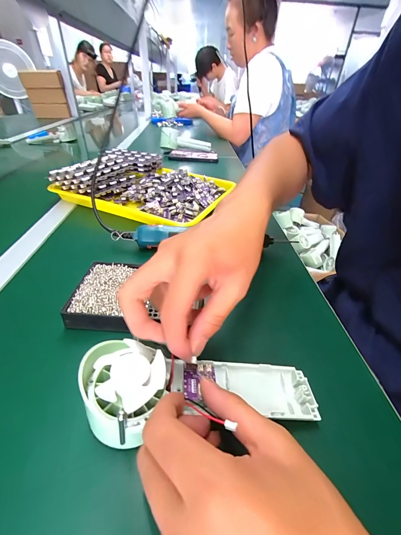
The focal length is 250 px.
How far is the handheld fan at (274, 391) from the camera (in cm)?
19.2
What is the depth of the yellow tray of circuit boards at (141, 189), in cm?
53.5
